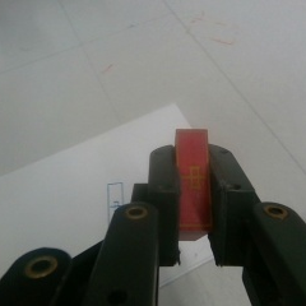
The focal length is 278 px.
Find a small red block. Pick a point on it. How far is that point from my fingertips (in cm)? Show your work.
Where the fingertips would meet: at (185, 173), depth ≈ 11.2 cm
Small red block: at (194, 185), depth ≈ 9.1 cm
Forward = object depth - fingertip depth = 9.1 - 11.2 = -2.1 cm
Right of the fingertips ≈ 0.1 cm
Down from the fingertips ≈ 0.2 cm
Total distance = √(forward² + right² + down²) = √((-2.1)² + 0.1² + 0.2²) = 2.1 cm
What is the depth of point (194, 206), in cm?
8.8
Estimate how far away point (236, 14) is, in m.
0.26
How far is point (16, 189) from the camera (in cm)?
18.0
